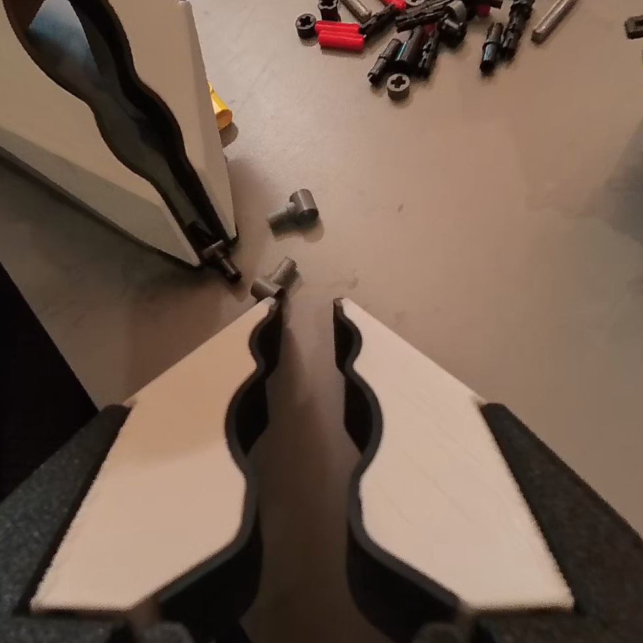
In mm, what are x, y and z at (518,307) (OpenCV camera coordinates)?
(55, -3, 150)

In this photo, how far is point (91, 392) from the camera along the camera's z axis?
15.9cm

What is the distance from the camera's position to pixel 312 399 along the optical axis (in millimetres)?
149

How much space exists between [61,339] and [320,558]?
0.346ft

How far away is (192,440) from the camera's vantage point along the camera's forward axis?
0.283ft

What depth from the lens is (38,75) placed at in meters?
0.131

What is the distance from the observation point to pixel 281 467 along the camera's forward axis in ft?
0.469

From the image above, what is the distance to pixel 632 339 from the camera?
0.466 ft

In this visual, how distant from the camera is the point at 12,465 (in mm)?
204

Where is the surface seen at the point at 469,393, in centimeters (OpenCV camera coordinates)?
(2.8, 1.4, 9.9)

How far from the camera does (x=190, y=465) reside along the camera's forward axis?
8.1 cm

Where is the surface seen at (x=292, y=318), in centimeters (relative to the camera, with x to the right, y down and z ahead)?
(-0.9, 0.0, 15.9)

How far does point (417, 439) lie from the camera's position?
88 millimetres
